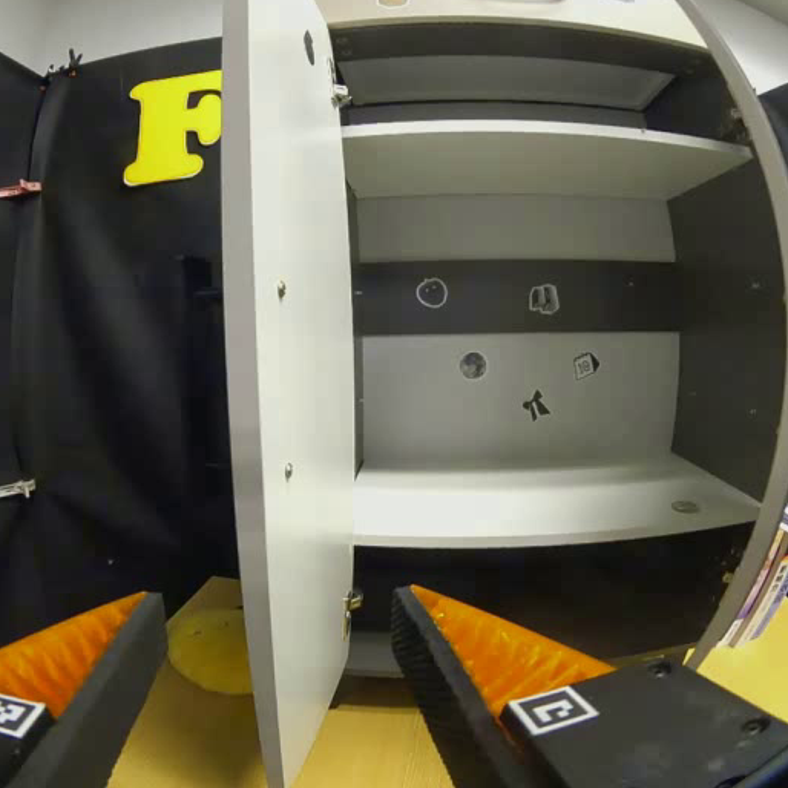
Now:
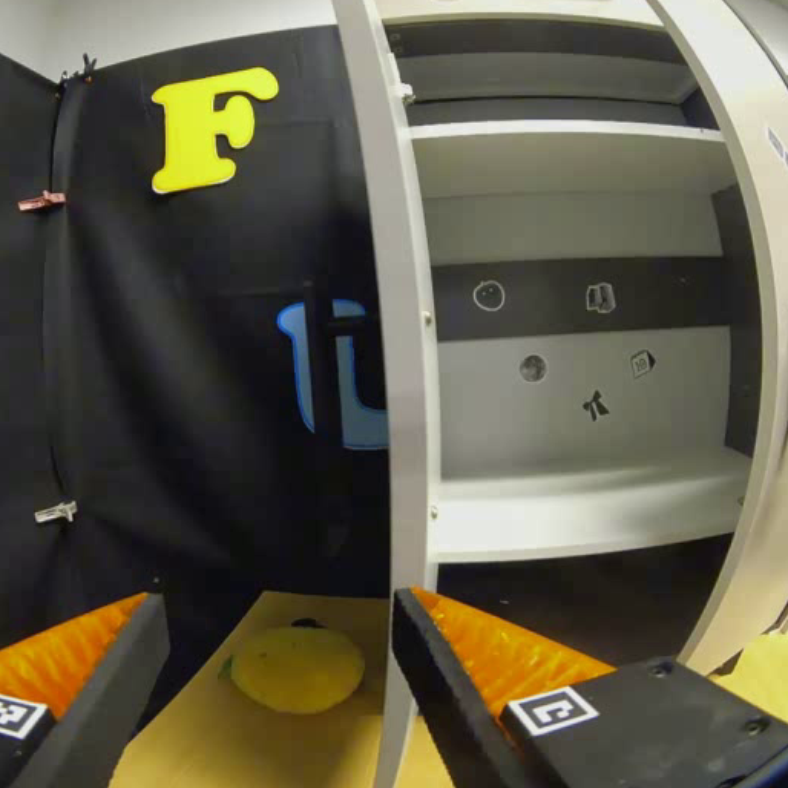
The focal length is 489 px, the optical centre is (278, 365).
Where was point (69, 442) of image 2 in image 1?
[31, 421]
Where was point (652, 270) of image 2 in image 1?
[600, 274]
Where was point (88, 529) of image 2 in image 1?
[45, 507]
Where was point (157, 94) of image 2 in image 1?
[135, 90]
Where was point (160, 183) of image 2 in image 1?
[130, 176]
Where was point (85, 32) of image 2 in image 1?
[77, 27]
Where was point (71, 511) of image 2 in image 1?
[29, 488]
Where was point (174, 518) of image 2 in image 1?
[126, 500]
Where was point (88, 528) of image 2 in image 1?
[45, 505]
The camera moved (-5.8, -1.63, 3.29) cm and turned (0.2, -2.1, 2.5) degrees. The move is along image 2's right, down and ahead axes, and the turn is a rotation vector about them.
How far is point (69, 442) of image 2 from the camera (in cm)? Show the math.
In image 1: (31, 421)
Lens distortion: too large to triangulate
Depth by eye ≈ 92.1 cm
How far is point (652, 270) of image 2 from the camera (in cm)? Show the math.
In image 1: (600, 274)
Lens distortion: too large to triangulate
Depth by eye ≈ 57.3 cm
